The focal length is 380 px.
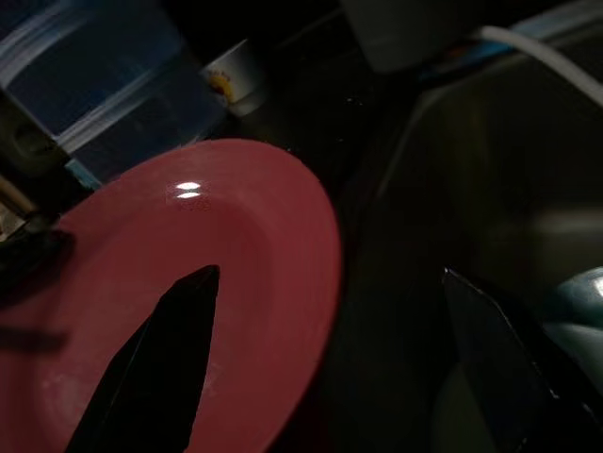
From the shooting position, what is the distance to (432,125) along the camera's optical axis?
328mm

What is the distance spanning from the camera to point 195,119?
1.746 feet

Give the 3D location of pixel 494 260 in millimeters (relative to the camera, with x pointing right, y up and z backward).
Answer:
(187, -43, -367)

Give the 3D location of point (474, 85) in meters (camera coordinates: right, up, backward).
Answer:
(0.149, 0.111, -0.327)

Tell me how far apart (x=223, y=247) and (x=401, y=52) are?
24.8 cm

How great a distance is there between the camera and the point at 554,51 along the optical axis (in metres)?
0.284

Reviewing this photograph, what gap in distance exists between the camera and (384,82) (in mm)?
342

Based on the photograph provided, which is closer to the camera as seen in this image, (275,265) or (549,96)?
(275,265)

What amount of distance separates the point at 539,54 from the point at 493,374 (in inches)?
11.67

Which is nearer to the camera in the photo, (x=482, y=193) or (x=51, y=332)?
(x=51, y=332)

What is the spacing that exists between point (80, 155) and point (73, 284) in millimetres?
362

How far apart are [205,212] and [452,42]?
25.4 centimetres

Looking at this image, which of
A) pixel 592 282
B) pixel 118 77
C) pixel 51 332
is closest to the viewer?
pixel 51 332

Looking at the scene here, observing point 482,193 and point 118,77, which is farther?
point 118,77

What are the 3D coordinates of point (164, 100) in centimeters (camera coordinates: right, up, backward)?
(-18.1, 15.3, -50.7)

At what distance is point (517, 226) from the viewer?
0.374 metres

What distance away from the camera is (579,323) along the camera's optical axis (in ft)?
0.869

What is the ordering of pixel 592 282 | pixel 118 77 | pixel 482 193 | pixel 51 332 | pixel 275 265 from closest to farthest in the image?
pixel 275 265, pixel 51 332, pixel 592 282, pixel 482 193, pixel 118 77

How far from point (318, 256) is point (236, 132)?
390 mm

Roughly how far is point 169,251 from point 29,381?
97 millimetres

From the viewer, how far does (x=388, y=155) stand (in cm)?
29.1

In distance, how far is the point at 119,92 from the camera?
0.486 metres

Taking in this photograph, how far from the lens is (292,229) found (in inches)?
6.90
